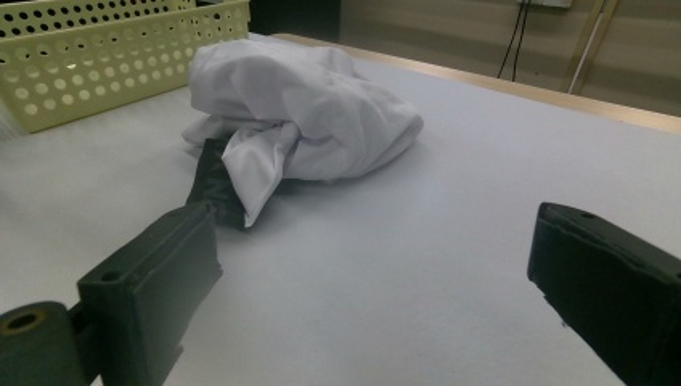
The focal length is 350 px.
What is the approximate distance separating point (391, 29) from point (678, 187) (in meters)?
1.430

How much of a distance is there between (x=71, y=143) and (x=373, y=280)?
1.000ft

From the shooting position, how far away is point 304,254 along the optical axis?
0.208 m

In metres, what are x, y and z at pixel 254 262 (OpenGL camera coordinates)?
(-0.050, -0.041, -0.203)

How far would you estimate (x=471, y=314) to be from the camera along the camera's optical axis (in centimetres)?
17.5

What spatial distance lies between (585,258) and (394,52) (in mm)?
1609

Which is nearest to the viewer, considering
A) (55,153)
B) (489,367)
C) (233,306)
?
(489,367)

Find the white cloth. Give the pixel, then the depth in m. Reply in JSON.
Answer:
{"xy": [297, 103], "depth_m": 0.221}

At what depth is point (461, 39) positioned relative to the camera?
4.470 feet

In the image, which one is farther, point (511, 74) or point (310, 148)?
point (511, 74)

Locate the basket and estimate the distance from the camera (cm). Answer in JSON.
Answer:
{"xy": [97, 55], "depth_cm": 33.7}

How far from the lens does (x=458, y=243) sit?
0.701 ft

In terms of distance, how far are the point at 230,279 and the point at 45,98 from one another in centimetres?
28.2

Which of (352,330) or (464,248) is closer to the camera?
(352,330)

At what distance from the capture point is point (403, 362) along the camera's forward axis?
0.513 ft

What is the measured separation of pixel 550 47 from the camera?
124.5cm

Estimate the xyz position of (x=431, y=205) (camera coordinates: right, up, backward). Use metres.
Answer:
(0.063, -0.009, -0.242)

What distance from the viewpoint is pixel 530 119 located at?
34.1 cm

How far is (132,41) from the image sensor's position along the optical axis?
1.164 ft

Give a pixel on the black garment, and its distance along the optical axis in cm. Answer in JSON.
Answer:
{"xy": [212, 184], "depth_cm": 22.8}
